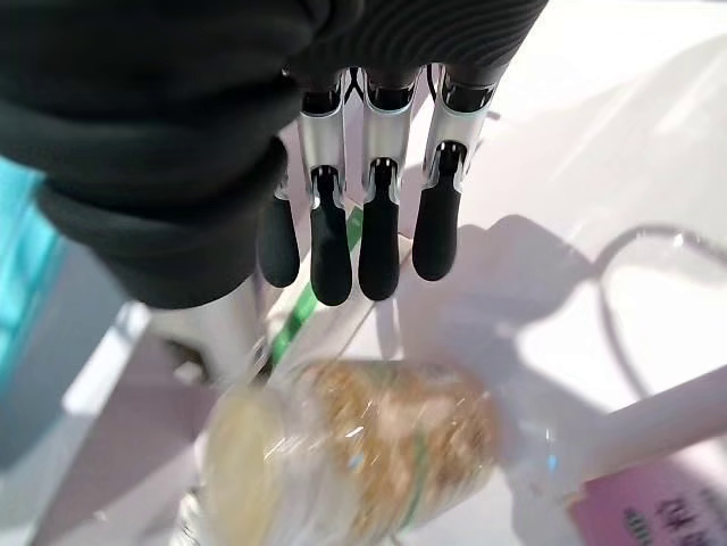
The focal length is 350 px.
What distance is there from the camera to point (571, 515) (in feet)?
0.347

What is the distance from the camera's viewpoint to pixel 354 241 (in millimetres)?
182

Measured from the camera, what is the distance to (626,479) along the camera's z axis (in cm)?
9.3

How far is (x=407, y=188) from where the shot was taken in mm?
208

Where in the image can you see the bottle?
(364, 455)

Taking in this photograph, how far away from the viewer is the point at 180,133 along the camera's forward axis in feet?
0.125

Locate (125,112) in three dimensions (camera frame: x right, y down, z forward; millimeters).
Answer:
(-24, -17, 35)

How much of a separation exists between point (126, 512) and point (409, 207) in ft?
0.897

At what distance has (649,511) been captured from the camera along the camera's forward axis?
0.290 ft

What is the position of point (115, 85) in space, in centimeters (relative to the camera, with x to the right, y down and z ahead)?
(-2.4, -1.9, 3.4)

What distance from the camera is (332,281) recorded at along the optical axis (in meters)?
0.106

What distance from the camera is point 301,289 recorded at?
19.9 cm

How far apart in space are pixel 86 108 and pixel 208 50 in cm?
1.3
